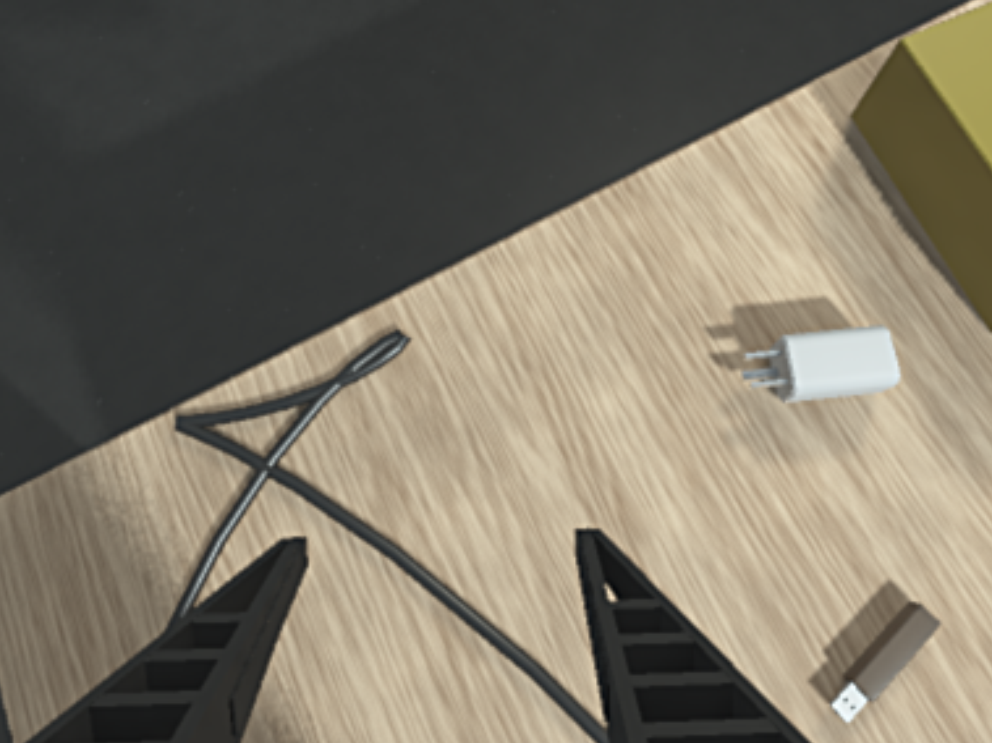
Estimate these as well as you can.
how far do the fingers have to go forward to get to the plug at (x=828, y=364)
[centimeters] 19.8
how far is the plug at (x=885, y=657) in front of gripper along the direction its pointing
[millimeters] 154
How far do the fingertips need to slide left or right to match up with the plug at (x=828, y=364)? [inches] 5.8 to the right
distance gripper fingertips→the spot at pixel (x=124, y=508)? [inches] 11.8
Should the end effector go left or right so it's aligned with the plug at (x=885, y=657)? right
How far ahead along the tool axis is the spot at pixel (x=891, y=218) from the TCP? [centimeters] 25.7
